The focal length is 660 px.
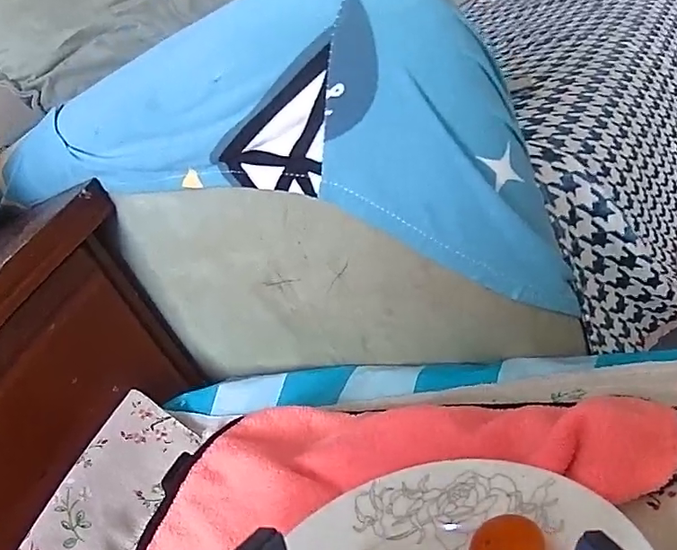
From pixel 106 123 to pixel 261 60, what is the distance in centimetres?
14.9

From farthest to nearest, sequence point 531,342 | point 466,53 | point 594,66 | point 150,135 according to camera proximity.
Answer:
point 594,66
point 150,135
point 531,342
point 466,53

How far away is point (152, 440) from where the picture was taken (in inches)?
18.18

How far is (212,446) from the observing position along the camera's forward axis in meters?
0.373

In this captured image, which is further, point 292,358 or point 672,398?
point 292,358

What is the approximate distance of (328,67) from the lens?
12.57 inches

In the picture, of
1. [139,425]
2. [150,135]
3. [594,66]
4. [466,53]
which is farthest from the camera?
[594,66]

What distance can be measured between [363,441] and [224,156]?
183 mm

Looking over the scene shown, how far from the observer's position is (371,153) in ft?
1.106

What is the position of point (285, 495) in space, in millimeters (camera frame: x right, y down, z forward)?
(-29, 110, 325)

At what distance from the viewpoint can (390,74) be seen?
31.0cm

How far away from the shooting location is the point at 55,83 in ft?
2.236

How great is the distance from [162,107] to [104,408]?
0.229 m

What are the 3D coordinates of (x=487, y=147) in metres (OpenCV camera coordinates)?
(0.073, -0.065, 0.327)

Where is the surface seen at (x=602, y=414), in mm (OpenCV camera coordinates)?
(112, 57, 264)

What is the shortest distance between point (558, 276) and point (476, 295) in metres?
0.047

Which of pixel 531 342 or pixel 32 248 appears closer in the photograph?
pixel 531 342

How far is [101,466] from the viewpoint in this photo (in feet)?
1.441

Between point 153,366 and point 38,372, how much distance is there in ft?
0.348

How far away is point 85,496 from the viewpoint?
420 millimetres

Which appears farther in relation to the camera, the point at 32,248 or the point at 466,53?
the point at 32,248

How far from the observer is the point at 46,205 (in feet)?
1.653

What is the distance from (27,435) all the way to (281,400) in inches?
7.27
